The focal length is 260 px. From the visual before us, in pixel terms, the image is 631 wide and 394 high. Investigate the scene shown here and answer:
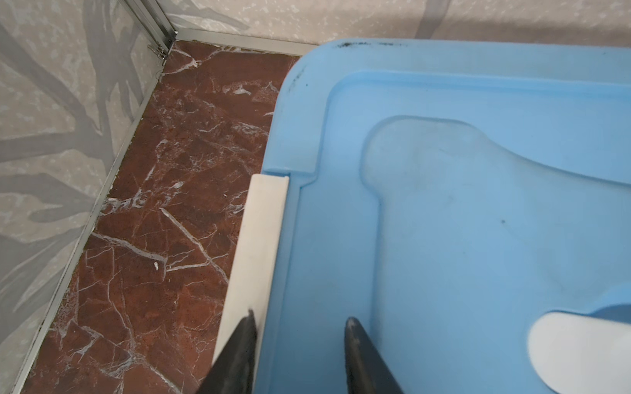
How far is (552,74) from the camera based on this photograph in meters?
0.115

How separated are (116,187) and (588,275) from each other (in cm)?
41.4

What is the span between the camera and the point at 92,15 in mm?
305

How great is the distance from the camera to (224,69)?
351 millimetres

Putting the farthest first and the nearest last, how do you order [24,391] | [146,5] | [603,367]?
[146,5] → [24,391] → [603,367]

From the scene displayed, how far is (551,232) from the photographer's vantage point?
104 millimetres

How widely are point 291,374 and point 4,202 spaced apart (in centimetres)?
37.8

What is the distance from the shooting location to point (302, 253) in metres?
0.104

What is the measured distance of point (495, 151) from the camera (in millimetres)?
112

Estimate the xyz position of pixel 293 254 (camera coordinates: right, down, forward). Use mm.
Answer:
(-9, 21, 104)

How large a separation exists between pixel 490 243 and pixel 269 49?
35.9cm

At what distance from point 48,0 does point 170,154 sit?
194mm

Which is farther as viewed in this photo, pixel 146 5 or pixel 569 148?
pixel 146 5

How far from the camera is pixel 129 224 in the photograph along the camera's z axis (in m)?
0.303

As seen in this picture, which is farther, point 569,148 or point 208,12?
point 208,12

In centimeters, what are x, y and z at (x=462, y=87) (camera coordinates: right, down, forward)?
(6.7, -4.7, 12.0)

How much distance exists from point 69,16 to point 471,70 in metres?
0.423

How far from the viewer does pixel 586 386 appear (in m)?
0.092

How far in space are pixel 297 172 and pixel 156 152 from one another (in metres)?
0.296

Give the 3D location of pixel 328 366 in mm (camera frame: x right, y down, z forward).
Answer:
(4, 55, 93)

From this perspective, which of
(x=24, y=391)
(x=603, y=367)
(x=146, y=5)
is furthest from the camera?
(x=146, y=5)

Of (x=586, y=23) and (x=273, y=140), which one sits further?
(x=586, y=23)

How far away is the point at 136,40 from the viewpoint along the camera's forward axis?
1.218 feet
